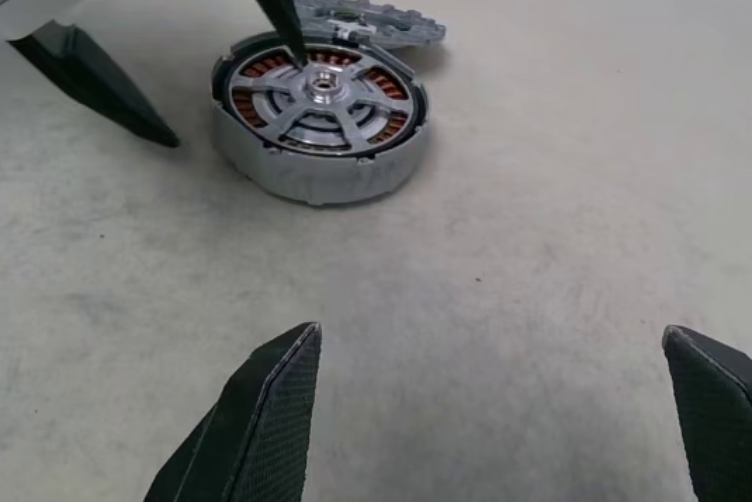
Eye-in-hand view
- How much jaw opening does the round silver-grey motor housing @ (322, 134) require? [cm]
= 8.1
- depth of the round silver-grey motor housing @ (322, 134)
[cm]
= 21.7
